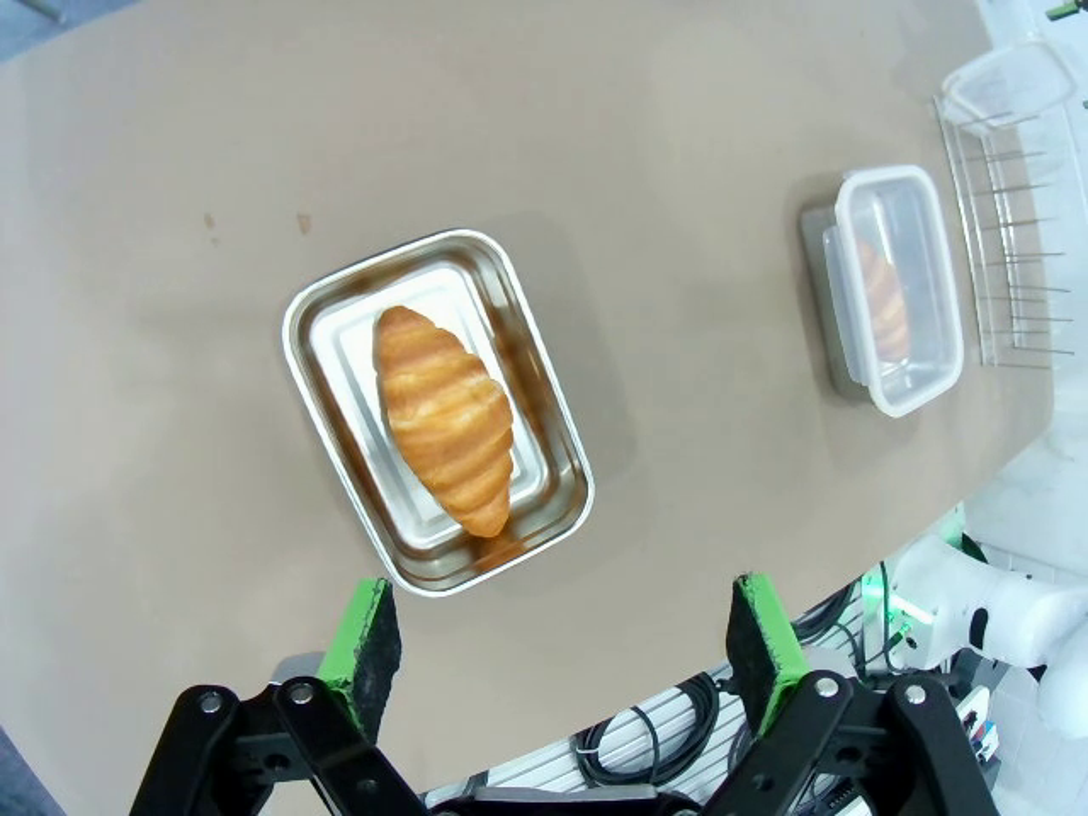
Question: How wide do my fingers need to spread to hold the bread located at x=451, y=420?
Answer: About 65 millimetres.

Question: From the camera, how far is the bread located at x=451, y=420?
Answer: About 329 millimetres from the camera.

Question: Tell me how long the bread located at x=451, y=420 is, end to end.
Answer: Best guess, 128 millimetres.

